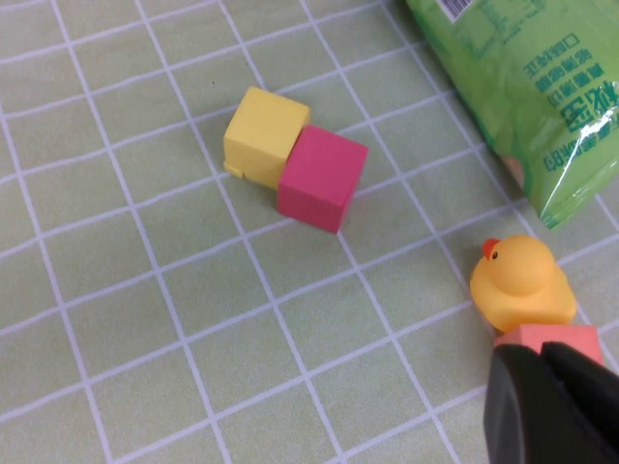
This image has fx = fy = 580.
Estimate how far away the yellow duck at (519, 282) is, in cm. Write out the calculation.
Physical size: about 4.6 cm
Edge pixels: (471, 289), (564, 276)
Apparent size = sqrt((564 - 471)^2 + (289 - 276)^2) = 94 px
Depth = focal length * physical size / apparent size = 580 * 4.6 / 94 = 28.4 cm
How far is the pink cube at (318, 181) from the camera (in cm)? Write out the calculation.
Physical size: about 5.1 cm
Edge pixels: (303, 221), (337, 135)
Apparent size = sqrt((337 - 303)^2 + (221 - 135)^2) = 92 px
Depth = focal length * physical size / apparent size = 580 * 5.1 / 92 = 32.2 cm
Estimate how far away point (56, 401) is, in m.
0.284
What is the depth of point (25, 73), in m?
0.362
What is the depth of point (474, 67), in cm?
33.6
